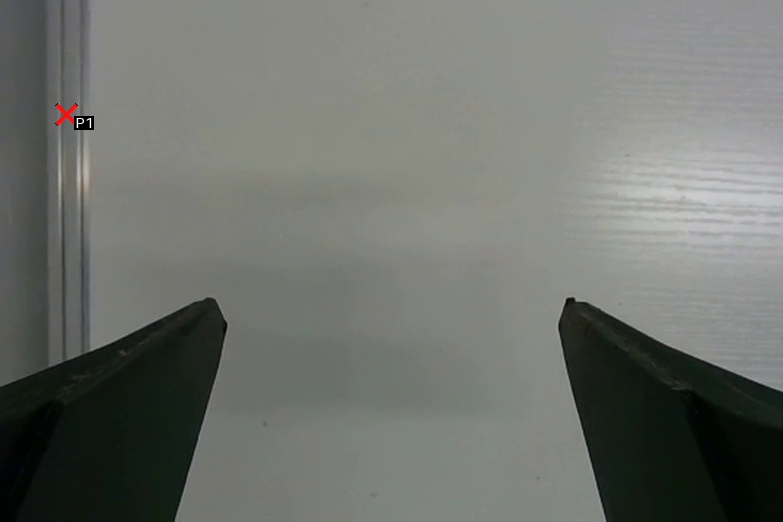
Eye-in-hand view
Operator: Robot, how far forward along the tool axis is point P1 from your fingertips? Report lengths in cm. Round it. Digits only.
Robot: 19
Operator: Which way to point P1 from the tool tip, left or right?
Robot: left
